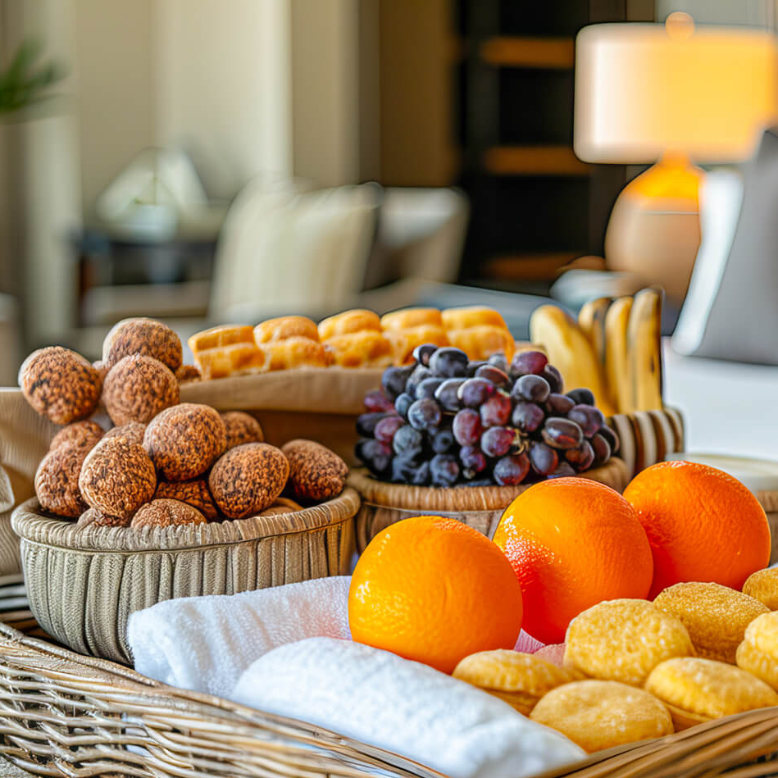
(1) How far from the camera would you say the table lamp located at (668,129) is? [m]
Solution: 4.463
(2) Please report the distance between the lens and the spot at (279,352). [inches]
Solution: 79.7
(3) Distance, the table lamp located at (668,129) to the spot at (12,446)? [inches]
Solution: 108.1
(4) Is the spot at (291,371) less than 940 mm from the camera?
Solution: no
